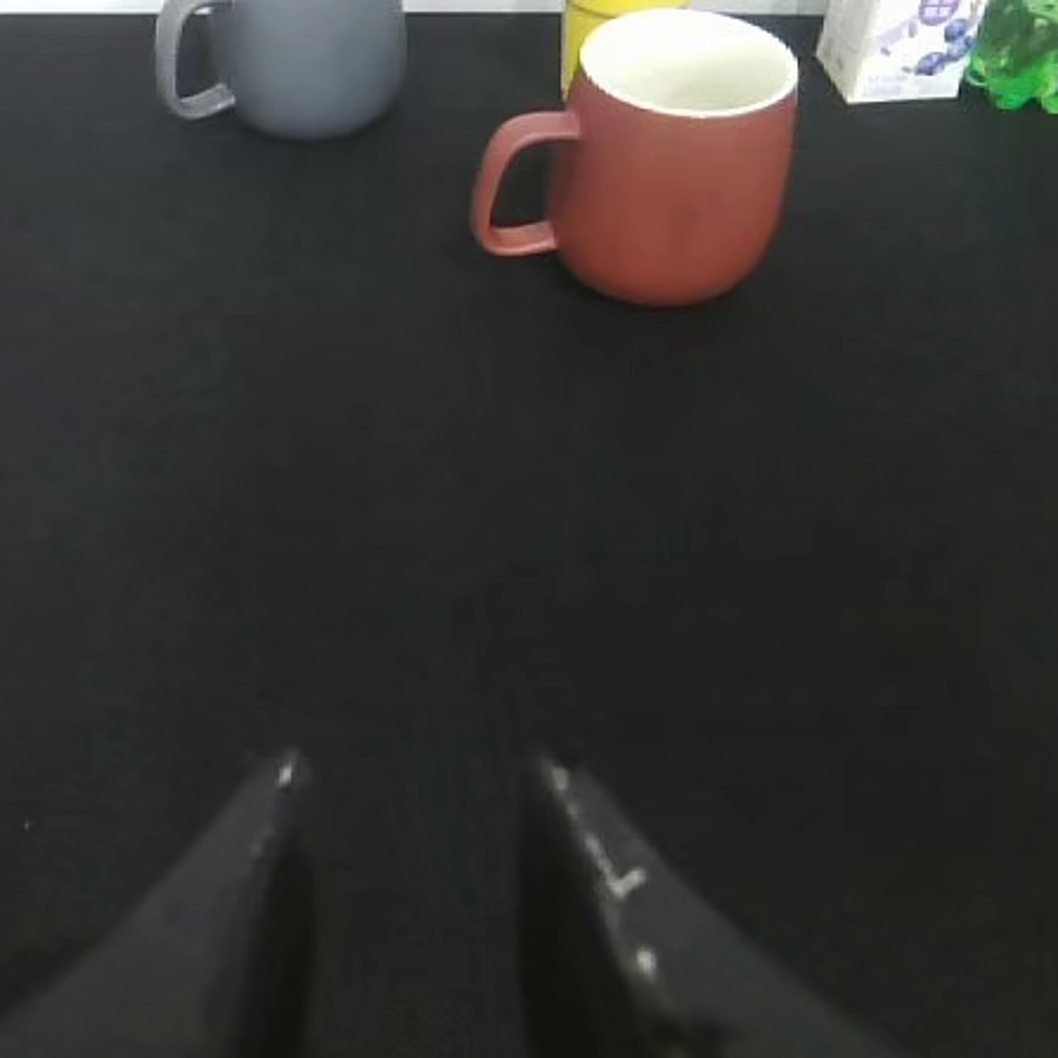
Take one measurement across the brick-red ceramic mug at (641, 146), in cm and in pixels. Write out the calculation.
Actual span ≈ 9.3 cm
Opposite edges: (540, 111), (783, 196)
Apparent span = sqrt((783 - 540)^2 + (196 - 111)^2) = 257 px
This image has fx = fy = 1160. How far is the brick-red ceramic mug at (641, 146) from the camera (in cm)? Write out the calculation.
Distance = focal length * actual span / apparent span = 1160 * 9.3 / 257 = 42.0 cm
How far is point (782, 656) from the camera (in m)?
0.332
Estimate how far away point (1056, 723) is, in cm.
31.7
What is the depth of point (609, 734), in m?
0.315
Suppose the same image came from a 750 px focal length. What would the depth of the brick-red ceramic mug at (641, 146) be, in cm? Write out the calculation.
Distance = focal length * actual span / apparent span = 750 * 9.3 / 257 = 27.1 cm
